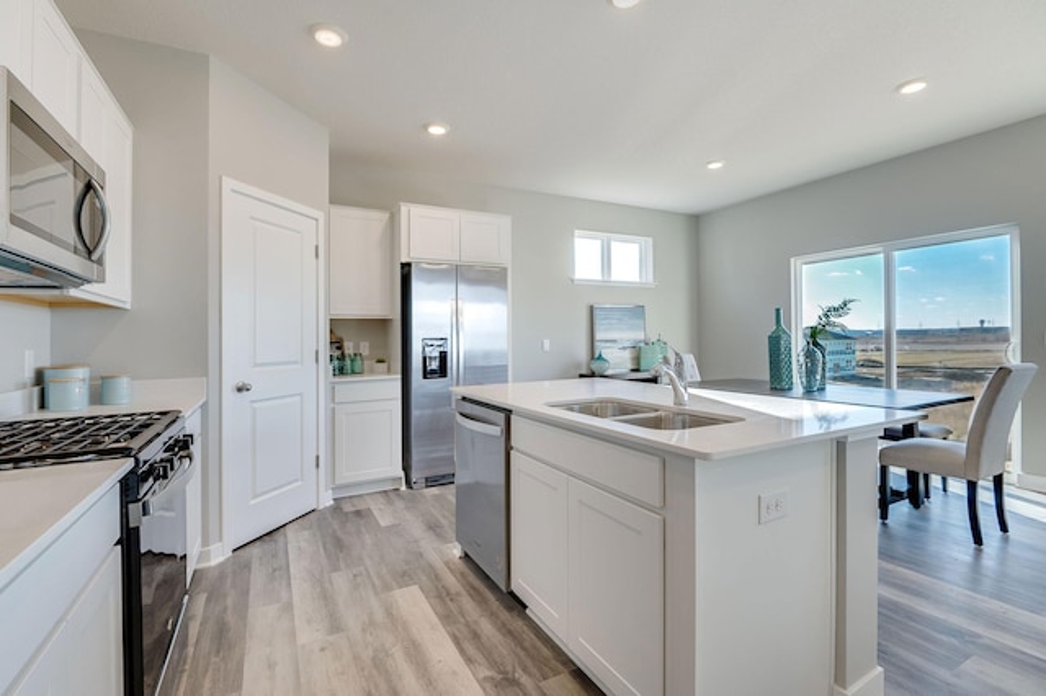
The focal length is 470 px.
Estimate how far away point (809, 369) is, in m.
3.236
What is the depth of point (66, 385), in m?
2.086
